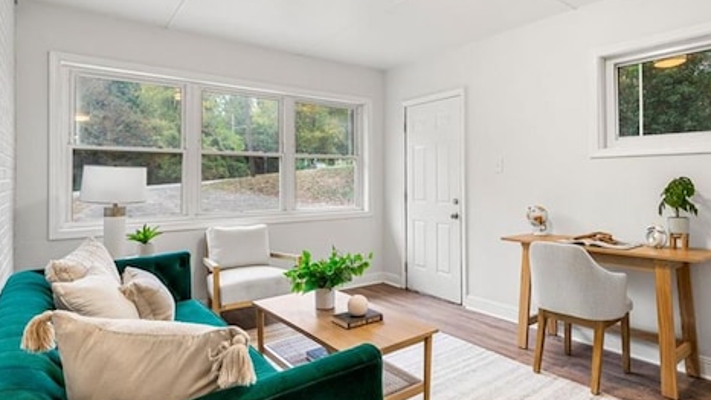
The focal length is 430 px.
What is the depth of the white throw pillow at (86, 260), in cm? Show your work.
Endpoints: (44, 271), (117, 269)
True size ≈ 31.7 cm
Size in the image = √((117 − 44)² + (271 − 269)²) = 73 px
Depth = focal length × true size ÷ size in the image = 430 × 31.7 ÷ 73 = 186.7 cm
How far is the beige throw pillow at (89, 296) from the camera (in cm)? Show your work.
Endpoints: (54, 300), (133, 304)
True size ≈ 28.1 cm
Size in the image = √((133 − 54)² + (304 − 300)²) = 79 px
Depth = focal length × true size ÷ size in the image = 430 × 28.1 ÷ 79 = 152.9 cm
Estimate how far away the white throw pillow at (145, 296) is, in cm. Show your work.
Endpoints: (129, 266), (166, 320)
True size ≈ 28.6 cm
Size in the image = √((166 − 129)² + (320 − 266)²) = 65 px
Depth = focal length × true size ÷ size in the image = 430 × 28.6 ÷ 65 = 189.2 cm
